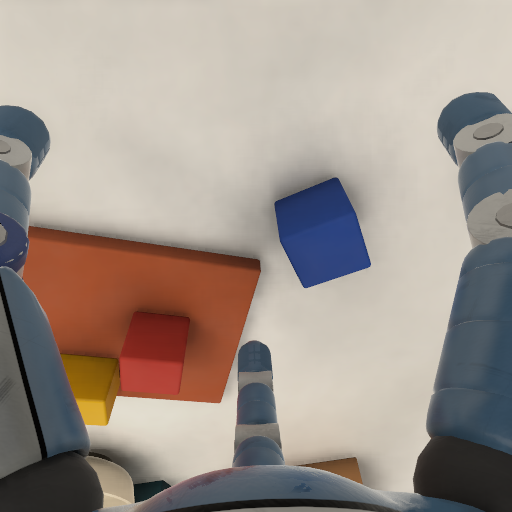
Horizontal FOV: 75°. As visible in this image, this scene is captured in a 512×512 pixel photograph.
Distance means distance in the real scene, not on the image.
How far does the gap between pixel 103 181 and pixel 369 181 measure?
0.137m

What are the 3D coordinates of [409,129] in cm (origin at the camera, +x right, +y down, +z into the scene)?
(7.3, -6.0, 15.9)

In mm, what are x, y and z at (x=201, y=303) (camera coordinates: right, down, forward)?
(-35, 30, 213)

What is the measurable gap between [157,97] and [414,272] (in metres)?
0.182

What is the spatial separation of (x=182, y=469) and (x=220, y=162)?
41.0 cm

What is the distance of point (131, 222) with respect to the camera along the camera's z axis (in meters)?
0.186

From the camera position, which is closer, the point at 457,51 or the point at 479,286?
the point at 479,286

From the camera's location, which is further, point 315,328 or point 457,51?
point 315,328

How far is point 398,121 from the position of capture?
0.514ft

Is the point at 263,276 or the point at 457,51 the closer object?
the point at 457,51

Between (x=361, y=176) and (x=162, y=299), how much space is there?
0.448 ft

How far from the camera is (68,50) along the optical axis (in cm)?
13.4

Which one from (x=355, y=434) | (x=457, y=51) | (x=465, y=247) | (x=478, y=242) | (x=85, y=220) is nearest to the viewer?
(x=478, y=242)

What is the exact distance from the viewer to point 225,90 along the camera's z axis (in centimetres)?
14.5

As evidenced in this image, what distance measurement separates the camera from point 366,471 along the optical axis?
0.448 meters

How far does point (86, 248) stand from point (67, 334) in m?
0.081

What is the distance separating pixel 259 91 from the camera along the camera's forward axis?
14.6cm

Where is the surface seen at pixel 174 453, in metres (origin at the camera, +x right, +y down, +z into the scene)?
(-0.094, 0.229, 0.388)

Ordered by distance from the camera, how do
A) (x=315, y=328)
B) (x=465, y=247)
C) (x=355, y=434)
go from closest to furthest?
(x=465, y=247), (x=315, y=328), (x=355, y=434)

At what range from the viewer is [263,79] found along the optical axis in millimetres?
143

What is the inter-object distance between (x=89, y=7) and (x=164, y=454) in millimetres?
419

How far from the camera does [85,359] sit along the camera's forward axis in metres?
0.239

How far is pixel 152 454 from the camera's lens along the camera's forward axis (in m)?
0.387
